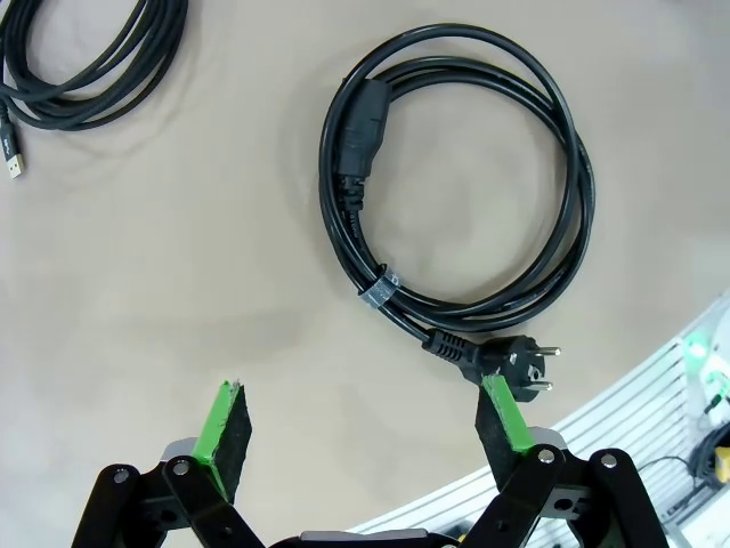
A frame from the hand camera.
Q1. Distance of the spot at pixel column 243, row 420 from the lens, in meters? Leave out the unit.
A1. 0.131

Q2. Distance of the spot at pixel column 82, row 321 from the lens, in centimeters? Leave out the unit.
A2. 21.3

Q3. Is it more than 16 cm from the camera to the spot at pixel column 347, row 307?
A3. yes

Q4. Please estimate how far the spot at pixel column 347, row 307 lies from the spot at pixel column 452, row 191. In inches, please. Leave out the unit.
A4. 3.3

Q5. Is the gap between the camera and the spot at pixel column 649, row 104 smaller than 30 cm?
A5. yes

